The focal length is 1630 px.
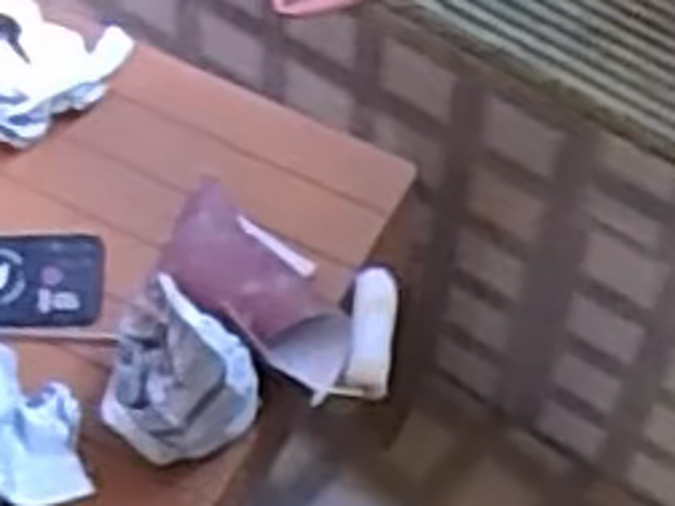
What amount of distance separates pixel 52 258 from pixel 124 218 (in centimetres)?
6.6

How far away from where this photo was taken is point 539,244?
4.776 ft

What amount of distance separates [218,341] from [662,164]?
393 mm

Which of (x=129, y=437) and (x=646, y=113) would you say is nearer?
(x=129, y=437)

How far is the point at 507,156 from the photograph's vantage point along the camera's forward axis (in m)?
1.381

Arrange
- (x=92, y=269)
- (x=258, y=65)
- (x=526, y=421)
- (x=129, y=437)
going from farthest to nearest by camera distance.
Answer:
(x=526, y=421), (x=258, y=65), (x=92, y=269), (x=129, y=437)

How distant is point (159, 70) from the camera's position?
4.472 ft

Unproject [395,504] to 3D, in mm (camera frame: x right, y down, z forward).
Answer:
(58, 256, 1669)

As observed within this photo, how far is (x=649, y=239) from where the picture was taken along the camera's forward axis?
4.450 feet

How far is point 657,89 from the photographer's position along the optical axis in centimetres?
129.7

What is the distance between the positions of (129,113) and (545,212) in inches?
14.34

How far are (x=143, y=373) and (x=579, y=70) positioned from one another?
43.3 centimetres

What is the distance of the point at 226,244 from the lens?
1.251 m

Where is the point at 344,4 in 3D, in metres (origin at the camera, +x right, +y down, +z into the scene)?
(0.005, -0.203, 1.328)

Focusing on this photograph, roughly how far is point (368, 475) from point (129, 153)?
1.683 ft

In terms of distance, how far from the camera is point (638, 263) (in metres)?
1.391

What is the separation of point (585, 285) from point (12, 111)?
529mm

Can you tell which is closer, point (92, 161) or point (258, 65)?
point (92, 161)

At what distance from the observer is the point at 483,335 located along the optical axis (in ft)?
5.298

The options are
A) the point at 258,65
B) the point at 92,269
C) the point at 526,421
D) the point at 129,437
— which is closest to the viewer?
the point at 129,437

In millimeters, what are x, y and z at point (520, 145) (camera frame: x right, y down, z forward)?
(151, -88, 1357)

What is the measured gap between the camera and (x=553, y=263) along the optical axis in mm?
1471

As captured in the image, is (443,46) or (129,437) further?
(443,46)
